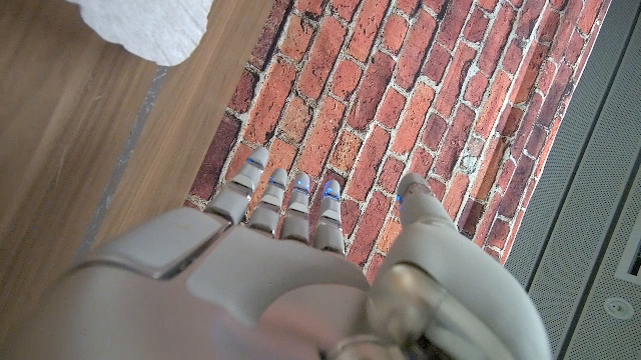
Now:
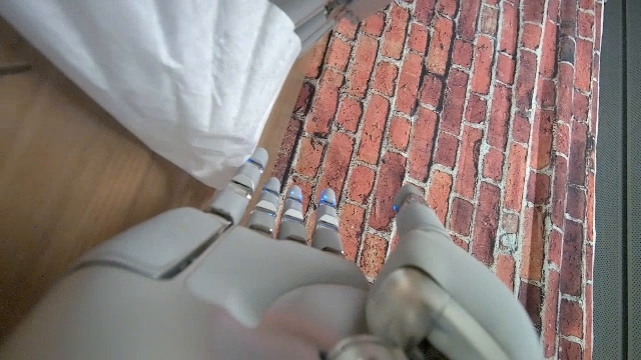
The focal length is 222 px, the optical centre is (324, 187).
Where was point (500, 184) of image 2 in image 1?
[476, 109]
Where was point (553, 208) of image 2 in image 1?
[515, 141]
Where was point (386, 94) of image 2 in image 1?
out of view
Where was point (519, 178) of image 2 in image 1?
[495, 107]
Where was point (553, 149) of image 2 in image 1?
[534, 86]
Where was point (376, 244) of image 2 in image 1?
[350, 141]
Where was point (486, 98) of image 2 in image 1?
[489, 16]
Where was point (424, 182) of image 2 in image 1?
[407, 91]
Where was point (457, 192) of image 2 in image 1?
[435, 108]
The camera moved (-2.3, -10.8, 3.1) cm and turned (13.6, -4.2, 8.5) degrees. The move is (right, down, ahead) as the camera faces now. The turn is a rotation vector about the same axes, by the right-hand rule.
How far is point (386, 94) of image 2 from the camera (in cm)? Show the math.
Match in image 1: out of view, so can't triangulate
Depth by eye ≈ 59.4 cm
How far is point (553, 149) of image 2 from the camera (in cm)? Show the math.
Match in image 1: (534, 86)
Lens distortion: small, but non-square pixels can throw off triangulation
Depth by eye ≈ 62.0 cm
